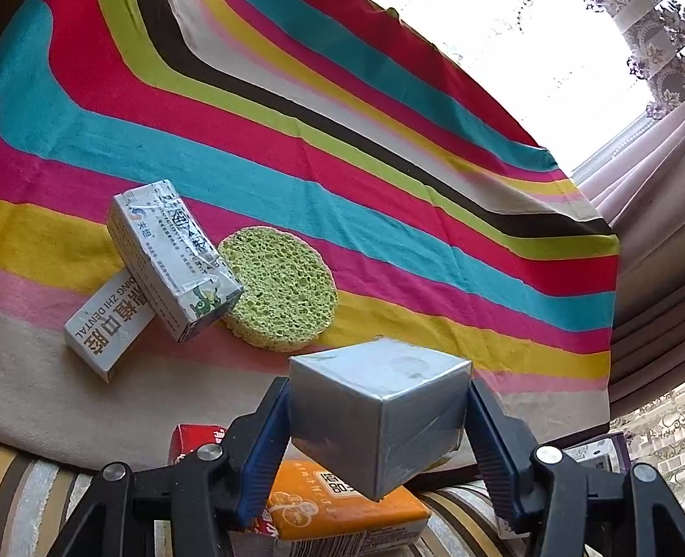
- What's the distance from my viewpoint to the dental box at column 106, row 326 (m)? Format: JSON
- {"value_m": 0.127}
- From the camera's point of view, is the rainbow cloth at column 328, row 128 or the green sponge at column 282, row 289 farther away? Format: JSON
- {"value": "rainbow cloth"}
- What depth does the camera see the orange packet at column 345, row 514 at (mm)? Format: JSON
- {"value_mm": 113}
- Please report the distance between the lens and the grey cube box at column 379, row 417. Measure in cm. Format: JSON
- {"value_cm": 7.7}
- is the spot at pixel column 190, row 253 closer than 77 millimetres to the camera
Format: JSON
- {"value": false}
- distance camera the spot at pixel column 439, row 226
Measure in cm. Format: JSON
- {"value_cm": 39.6}
